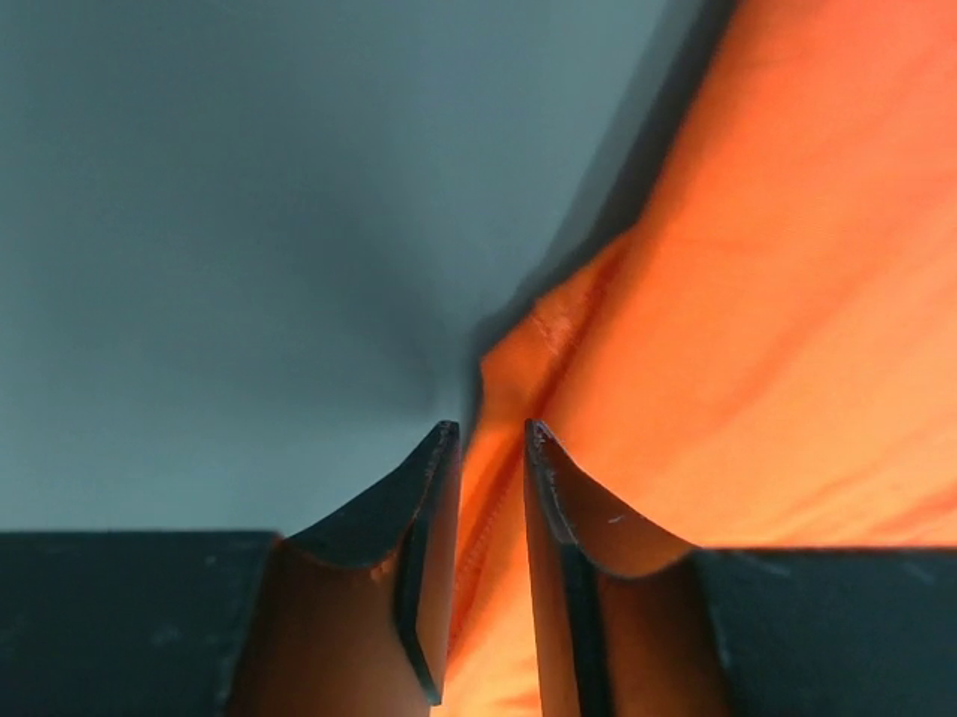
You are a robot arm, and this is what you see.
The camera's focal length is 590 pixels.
The gap from the gripper tips to the orange cloth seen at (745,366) is around 84 millimetres.
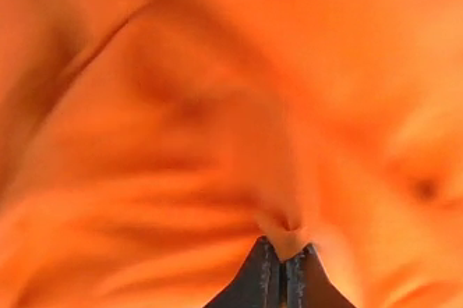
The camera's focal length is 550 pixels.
The gap from the gripper tips to the orange cloth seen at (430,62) is around 108 millimetres.
